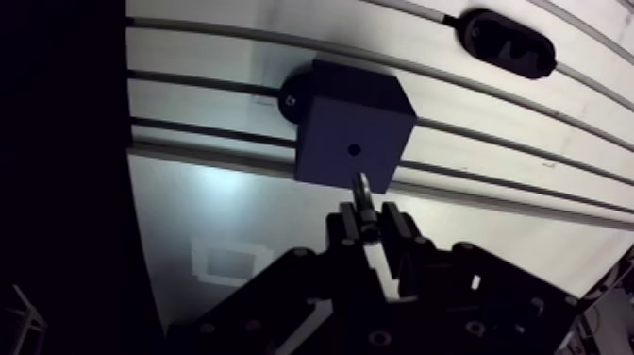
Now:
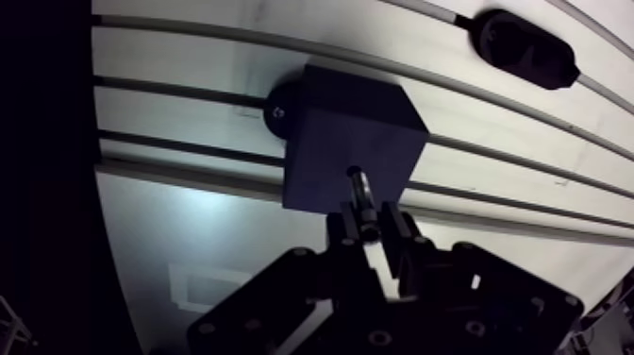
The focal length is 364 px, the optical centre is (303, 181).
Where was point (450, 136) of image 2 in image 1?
[442, 121]
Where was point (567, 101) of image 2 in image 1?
[551, 90]
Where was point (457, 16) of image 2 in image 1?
[444, 16]
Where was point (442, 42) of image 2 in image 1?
[432, 38]
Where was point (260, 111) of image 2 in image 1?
[275, 100]
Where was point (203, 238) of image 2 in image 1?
[223, 213]
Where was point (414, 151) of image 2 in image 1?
[404, 134]
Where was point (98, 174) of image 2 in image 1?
[130, 155]
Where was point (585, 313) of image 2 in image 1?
[581, 298]
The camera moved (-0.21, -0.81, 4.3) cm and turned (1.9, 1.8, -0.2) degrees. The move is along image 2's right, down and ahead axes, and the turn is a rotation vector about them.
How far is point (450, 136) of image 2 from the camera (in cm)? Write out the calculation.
Match in image 1: (442, 121)
Lens distortion: too large to triangulate
Estimated depth ~ 28.6 cm
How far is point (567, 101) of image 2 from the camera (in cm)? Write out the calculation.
Match in image 1: (551, 90)
Lens distortion: too large to triangulate
Estimated depth ~ 26.1 cm
